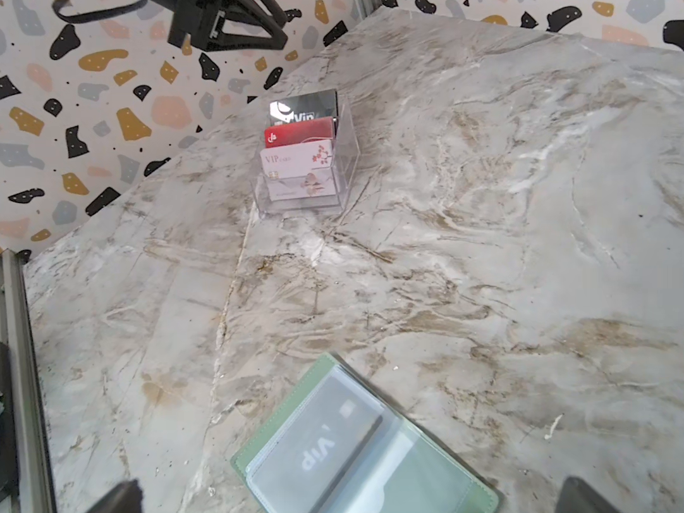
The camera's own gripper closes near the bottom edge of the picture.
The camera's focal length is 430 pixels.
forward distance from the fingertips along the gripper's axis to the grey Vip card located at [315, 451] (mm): 141
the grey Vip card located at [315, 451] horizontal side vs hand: left
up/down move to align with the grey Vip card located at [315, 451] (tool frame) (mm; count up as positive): -151
